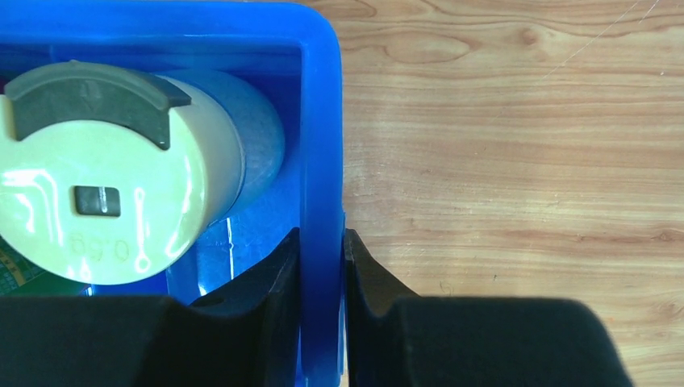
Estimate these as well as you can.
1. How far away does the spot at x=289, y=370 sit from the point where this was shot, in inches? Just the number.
3.4
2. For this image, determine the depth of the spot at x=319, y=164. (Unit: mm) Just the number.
113
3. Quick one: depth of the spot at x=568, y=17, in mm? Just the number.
176
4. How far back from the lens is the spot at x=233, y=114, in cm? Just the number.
12.9
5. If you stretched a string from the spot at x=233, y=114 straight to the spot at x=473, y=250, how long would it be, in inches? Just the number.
6.4
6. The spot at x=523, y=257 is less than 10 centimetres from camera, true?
no
